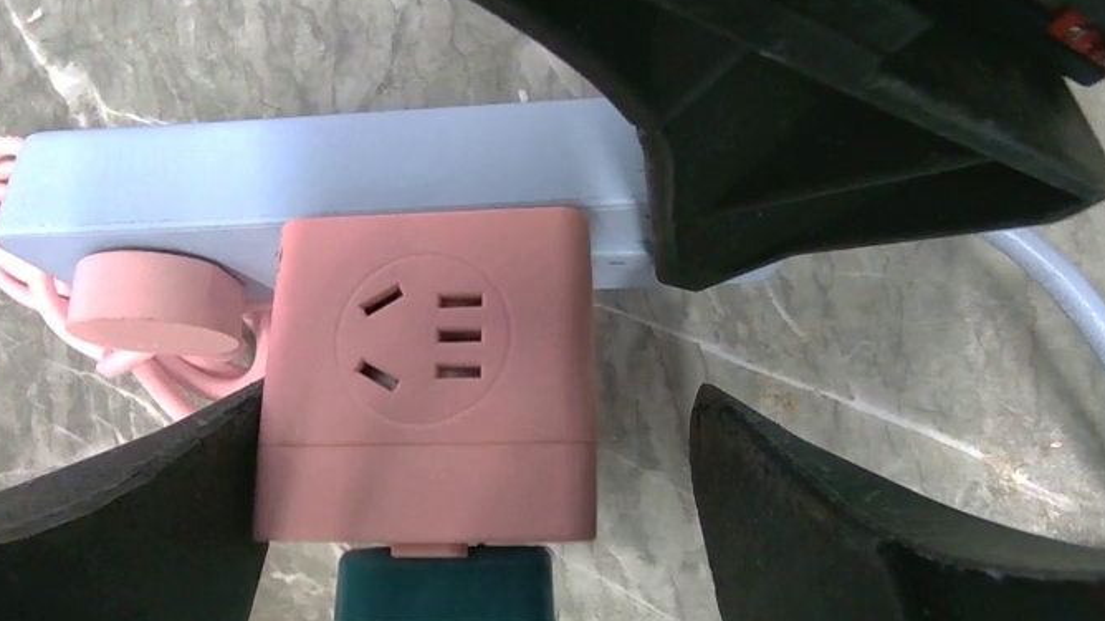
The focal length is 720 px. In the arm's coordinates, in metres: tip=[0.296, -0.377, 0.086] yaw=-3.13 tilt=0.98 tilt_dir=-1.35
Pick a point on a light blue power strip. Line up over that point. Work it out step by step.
Light blue power strip: pixel (187, 189)
Spot straight below the gripper: (490, 394)
Error right in the image ≈ -0.058 m
Error up in the image ≈ 0.042 m
Image right, in the arm's axes = (cos(yaw), sin(yaw)) = (cos(-3.13), sin(-3.13)) = (-1.000, -0.012)
Image up, in the arm's axes = (-sin(yaw), cos(yaw)) = (0.012, -1.000)
Move = error right · image right + error up · image up = -0.058 · (-1.000, -0.012) + 0.042 · (0.012, -1.000) = (0.059, -0.041) m
Goal = tip + move = (0.296, -0.377) + (0.059, -0.041) = (0.355, -0.418) m
Distance to move = √(0.059² + (-0.041)²) = 0.072 m
Lined up before moving (within 0.02 m)? 0.072 ≥ 0.02, so no
